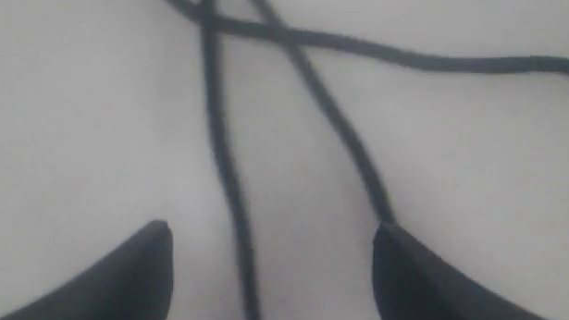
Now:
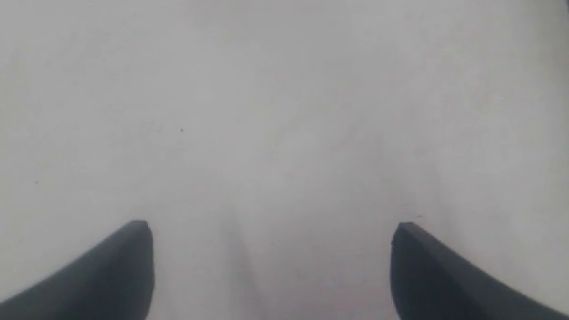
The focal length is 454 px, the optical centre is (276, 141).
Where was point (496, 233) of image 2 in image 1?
[99, 143]
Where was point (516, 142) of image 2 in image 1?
[105, 50]
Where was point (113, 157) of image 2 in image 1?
out of view
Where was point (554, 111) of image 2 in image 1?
[137, 10]
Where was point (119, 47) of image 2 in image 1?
out of view
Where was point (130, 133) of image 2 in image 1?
out of view
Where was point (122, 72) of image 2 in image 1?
out of view
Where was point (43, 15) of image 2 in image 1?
out of view
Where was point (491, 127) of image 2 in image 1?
[79, 41]
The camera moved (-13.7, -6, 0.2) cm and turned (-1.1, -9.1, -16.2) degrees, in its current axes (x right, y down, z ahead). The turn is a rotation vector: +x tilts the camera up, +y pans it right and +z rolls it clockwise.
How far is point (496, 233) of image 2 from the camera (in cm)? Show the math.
Same point in image 1: (99, 143)
Lens distortion: small
With the camera's turn undone = (99, 143) rotated by (1.1, 9.1, 16.2) degrees = (184, 97)
Shift in x = 184 - 496 = -312 px
Pixels from centre = 184 - 276 = -92 px
Depth = (focal length × move right - pixels from centre × move ahead) / shift = (454 × (-13.7) - (-92) × 0.2) / (-312) = (-6219.8 - (-18.4)) / (-312) = -6201.4 / (-312) = 19.9 cm
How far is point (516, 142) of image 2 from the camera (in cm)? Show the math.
Same point in image 1: (105, 50)
Lens distortion: small
With the camera's turn undone = (105, 50) rotated by (1.1, 9.1, 16.2) degrees = (213, 12)
Shift in x = 213 - 516 = -303 px
Pixels from centre = 213 - 276 = -63 px
Depth = (focal length × move right - pixels from centre × move ahead) / shift = (454 × (-13.7) - (-63) × 0.2) / (-303) = (-6219.8 - (-12.6)) / (-303) = -6207.2 / (-303) = 20.5 cm
